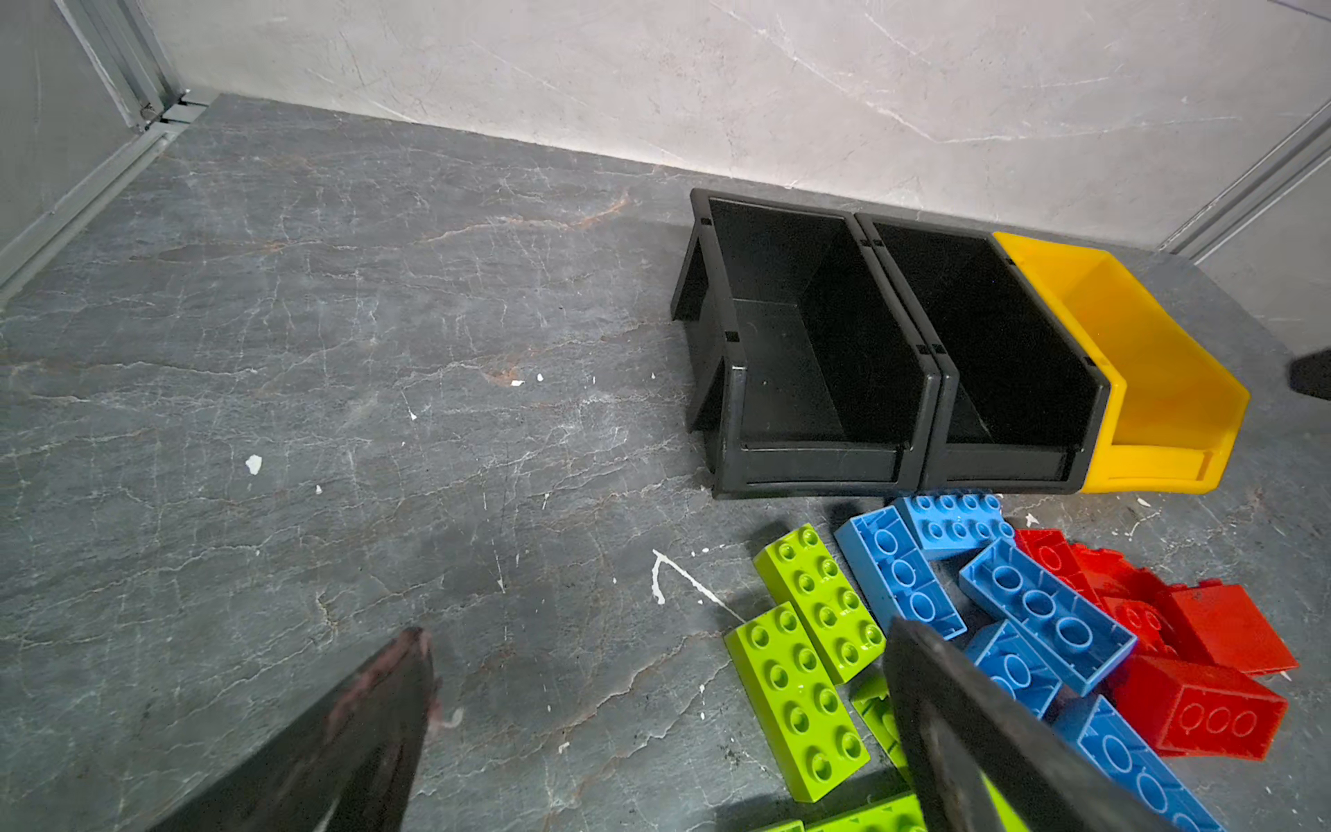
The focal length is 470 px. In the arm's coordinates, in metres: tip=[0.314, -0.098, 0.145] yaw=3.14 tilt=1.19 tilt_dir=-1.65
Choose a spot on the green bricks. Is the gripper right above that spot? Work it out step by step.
Green bricks: at (799, 692)
Where the gripper would land: (600, 751)
Gap right in the image ≈ 0.083 m
Gap up in the image ≈ 0.019 m
Image right, in the arm's axes = (cos(yaw), sin(yaw)) = (cos(3.14), sin(3.14)) = (-1.000, 0.002)
Image up, in the arm's axes = (-sin(yaw), cos(yaw)) = (-0.002, -1.000)
Move = gap right * image right + gap up * image up = 0.083 * (-1.000, 0.002) + 0.019 * (-0.002, -1.000) = (-0.083, -0.019) m
Goal = tip + move = (0.314, -0.098) + (-0.083, -0.019) = (0.231, -0.117) m
Distance to move = sqrt((-0.083)^2 + (-0.019)^2) = 0.085 m
Lined up (within 0.02 m)? 0.085 >= 0.02, so no
